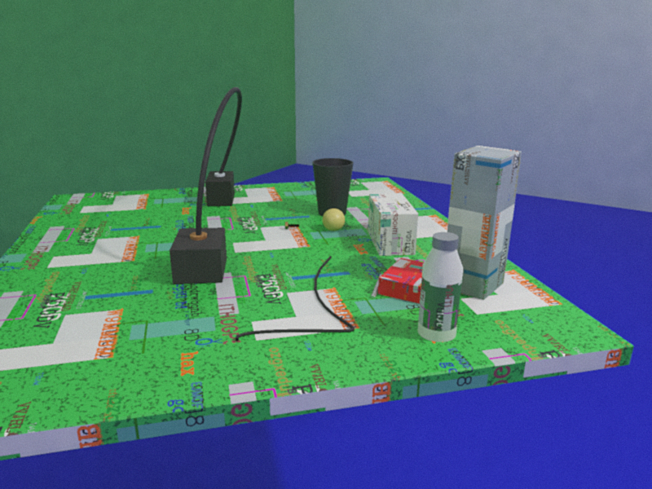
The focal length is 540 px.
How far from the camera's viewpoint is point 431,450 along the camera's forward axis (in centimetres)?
154.7

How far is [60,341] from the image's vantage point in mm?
654

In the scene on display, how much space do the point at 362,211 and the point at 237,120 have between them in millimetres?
323

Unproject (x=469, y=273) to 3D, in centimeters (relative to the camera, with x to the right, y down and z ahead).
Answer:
(20.4, 4.1, 76.7)

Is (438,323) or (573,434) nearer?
(438,323)

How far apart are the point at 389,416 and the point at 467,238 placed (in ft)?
3.54

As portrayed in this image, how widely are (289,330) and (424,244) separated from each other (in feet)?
1.27

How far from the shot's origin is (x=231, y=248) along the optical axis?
0.94 m

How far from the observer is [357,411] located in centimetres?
170.3

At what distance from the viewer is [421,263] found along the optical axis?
2.689ft

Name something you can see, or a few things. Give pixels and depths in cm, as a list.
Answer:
- box [403,280]: 76.1 cm
- bottle [440,289]: 63.4 cm
- cup [332,183]: 107.9 cm

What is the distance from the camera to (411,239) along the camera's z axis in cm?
91.3

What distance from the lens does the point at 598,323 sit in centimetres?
70.6

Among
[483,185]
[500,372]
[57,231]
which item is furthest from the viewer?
[57,231]

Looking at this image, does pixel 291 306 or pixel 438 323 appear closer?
pixel 438 323

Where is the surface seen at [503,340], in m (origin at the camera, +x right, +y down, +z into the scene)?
(0.218, 0.118, 0.664)

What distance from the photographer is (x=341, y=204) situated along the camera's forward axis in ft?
3.63

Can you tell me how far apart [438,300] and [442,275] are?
0.108 feet
